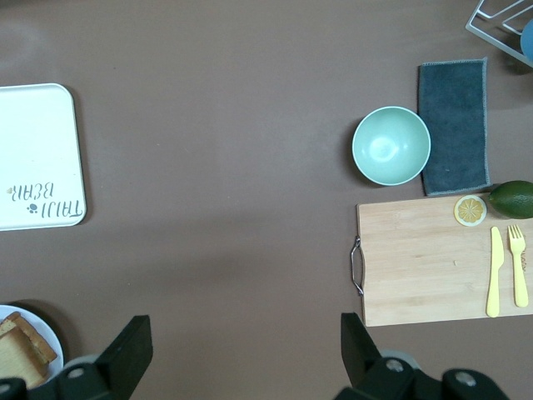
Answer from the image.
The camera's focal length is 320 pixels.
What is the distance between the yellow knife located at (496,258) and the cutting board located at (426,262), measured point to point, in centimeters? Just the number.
12.9
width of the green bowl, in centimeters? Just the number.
13.0
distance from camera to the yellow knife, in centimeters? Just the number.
59.6
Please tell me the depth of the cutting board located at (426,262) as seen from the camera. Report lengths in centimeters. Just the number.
60.1
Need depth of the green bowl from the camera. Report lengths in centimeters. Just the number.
58.2
